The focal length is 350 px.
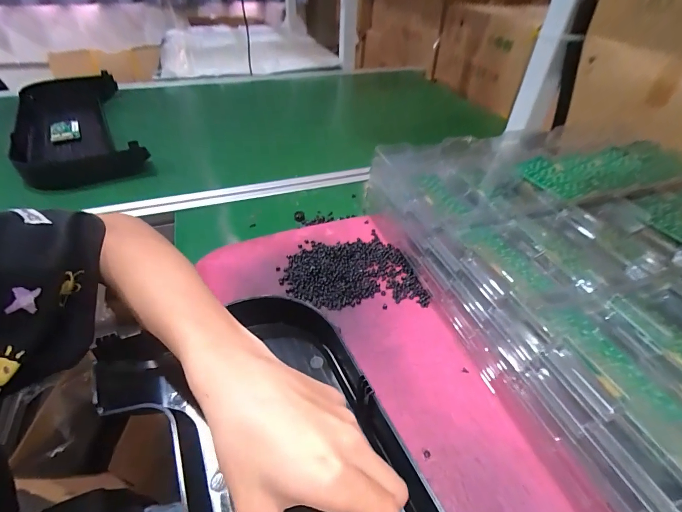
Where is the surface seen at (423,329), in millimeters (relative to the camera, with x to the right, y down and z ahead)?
(83, 75, 356)

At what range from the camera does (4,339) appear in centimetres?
25.6

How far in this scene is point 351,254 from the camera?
1.391ft

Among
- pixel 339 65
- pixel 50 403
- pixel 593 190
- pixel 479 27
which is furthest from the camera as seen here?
pixel 339 65

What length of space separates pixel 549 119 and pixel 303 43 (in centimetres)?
96.1

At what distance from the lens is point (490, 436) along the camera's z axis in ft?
0.919

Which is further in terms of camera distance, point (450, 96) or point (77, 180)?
point (450, 96)

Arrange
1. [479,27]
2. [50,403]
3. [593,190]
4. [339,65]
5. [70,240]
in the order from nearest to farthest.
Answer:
[70,240] < [593,190] < [50,403] < [479,27] < [339,65]

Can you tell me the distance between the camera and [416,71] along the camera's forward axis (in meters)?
1.116

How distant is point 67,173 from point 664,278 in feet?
2.579

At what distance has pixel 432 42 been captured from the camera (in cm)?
130.0

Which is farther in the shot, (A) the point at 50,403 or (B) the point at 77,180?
(A) the point at 50,403

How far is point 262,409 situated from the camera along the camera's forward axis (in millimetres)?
198

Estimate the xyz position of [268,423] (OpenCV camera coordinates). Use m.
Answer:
(-0.040, 0.093, 0.194)

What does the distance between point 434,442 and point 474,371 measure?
78 mm

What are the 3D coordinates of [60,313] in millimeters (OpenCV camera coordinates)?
(-238, 48, 295)

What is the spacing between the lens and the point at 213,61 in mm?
1096

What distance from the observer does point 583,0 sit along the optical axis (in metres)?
0.447

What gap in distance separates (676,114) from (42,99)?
1344 millimetres

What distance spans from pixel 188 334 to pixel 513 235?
324 mm

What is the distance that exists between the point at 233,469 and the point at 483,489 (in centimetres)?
18.0

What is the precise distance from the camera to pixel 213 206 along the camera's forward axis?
52.3 cm

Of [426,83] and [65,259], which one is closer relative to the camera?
[65,259]
